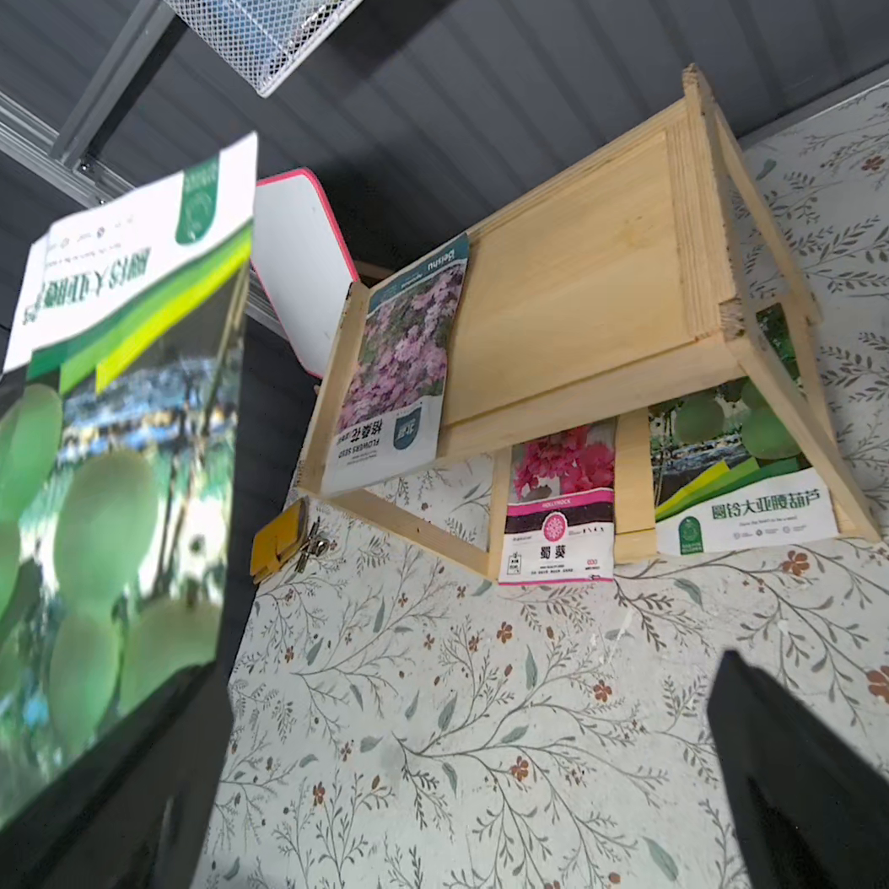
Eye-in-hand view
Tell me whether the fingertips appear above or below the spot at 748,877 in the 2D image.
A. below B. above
B

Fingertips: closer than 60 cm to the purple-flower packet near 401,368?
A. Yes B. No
A

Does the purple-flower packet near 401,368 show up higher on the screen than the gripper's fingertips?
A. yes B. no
A

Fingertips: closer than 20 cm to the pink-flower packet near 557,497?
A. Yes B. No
B

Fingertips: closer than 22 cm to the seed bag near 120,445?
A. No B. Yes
B

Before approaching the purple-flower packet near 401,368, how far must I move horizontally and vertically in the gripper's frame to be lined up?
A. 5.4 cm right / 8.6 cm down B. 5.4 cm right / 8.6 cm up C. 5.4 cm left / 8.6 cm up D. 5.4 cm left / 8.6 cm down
D

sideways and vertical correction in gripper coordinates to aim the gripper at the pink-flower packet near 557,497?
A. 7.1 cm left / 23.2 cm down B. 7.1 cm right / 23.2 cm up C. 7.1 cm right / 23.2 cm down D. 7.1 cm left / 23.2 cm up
C

